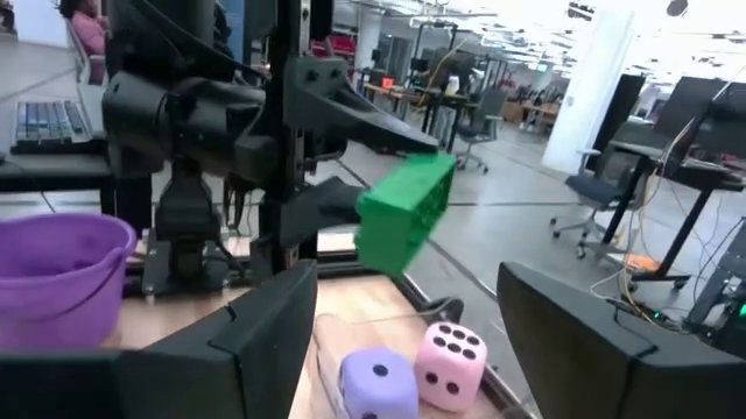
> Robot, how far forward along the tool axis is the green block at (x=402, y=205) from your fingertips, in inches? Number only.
1.5
